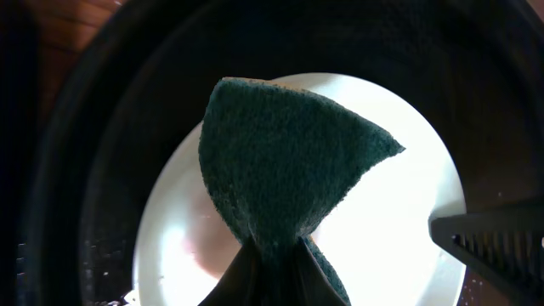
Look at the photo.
Quick one: pixel 360,294 nearer the lens than pixel 178,202?
A) No
B) Yes
A) No
which one closer to camera, pixel 416,76 or pixel 202,269?
A) pixel 202,269
B) pixel 416,76
A) pixel 202,269
How far does pixel 525,291 lie from the point of view of this shot?
A) 0.130m
B) 0.036m
C) 0.068m
D) 0.019m
A) 0.130m
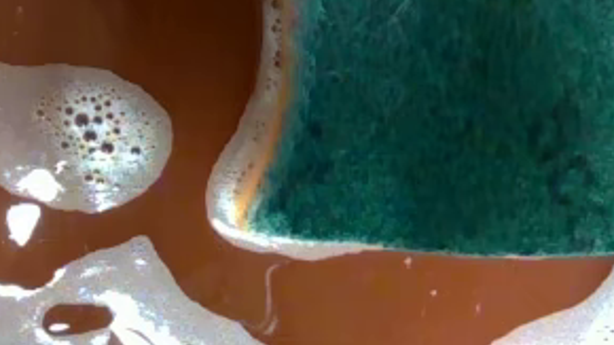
How far does pixel 373,26 lie from the point of view of this shot?
A) 0.149m
B) 0.100m
B) 0.100m
